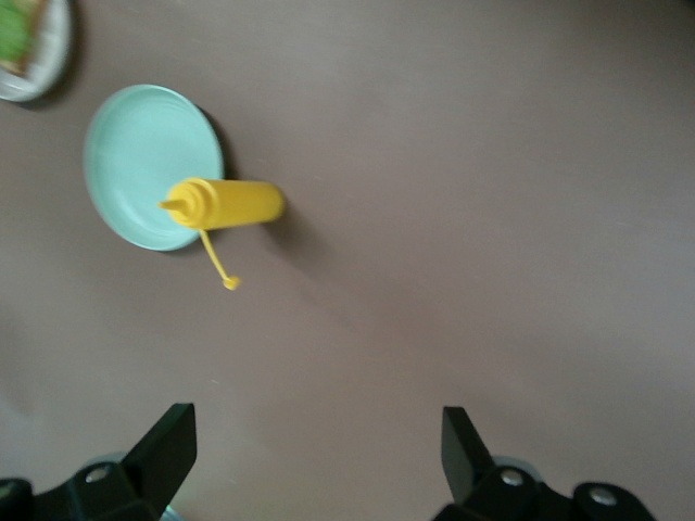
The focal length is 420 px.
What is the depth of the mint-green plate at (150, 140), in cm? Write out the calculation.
True size ≈ 19.7 cm
Edge pixels: (122, 235), (179, 94)
Apparent size = √((179 - 122)² + (235 - 94)²) = 152 px
Distance from the camera = focal length · true size / apparent size = 420 · 19.7 / 152 = 54.4 cm
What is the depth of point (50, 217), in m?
0.61
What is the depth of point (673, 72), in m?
0.37
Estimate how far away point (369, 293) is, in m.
0.49
